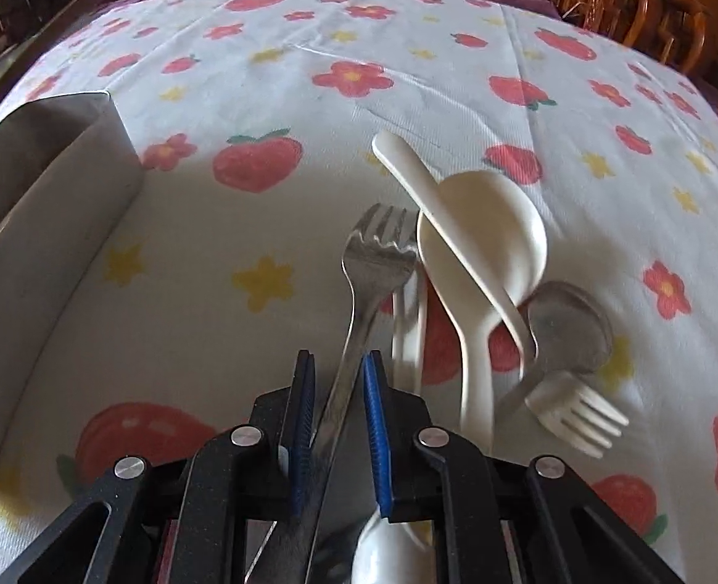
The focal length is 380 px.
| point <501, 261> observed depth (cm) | 14.0 |
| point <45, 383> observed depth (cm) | 12.0 |
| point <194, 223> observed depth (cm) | 16.5 |
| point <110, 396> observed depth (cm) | 12.1 |
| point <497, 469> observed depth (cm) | 7.2 |
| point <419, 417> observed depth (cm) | 8.9 |
